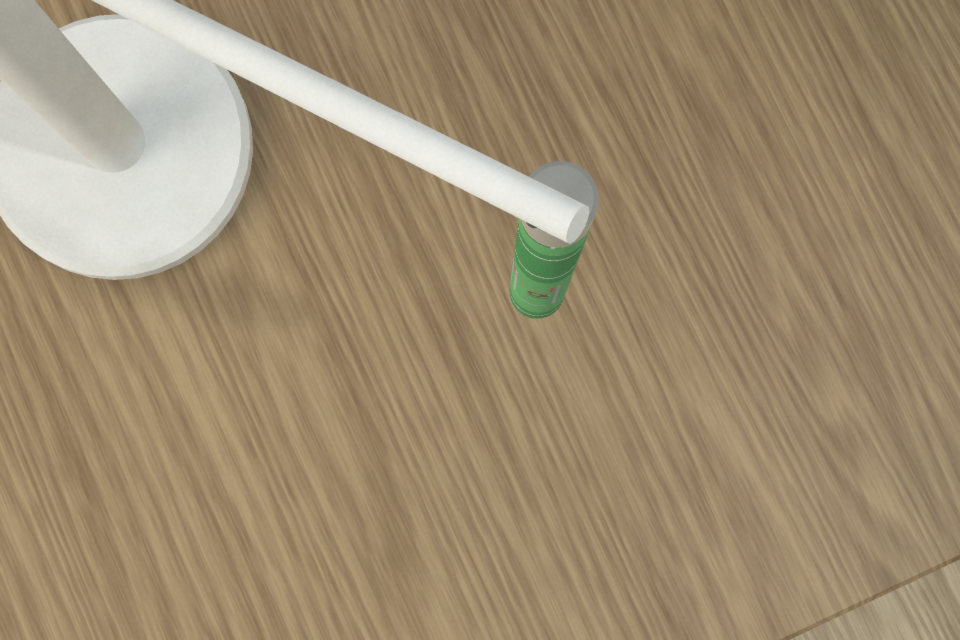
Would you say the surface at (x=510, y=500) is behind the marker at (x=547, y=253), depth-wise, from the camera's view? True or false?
true

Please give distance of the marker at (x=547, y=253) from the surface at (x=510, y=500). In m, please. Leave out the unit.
0.306

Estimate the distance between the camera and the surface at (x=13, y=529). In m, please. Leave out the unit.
0.595

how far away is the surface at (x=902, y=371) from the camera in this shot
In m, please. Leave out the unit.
0.603

